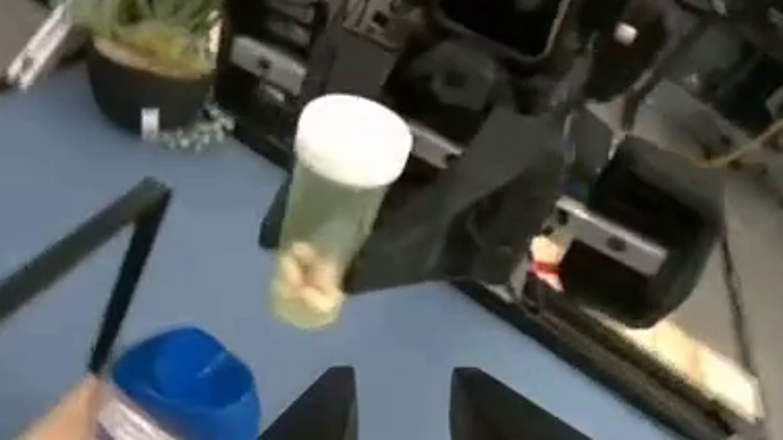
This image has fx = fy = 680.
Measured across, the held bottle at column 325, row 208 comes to 2.3 cm.
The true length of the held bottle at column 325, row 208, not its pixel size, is 6.0 cm.
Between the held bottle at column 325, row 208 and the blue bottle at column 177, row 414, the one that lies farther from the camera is the blue bottle.
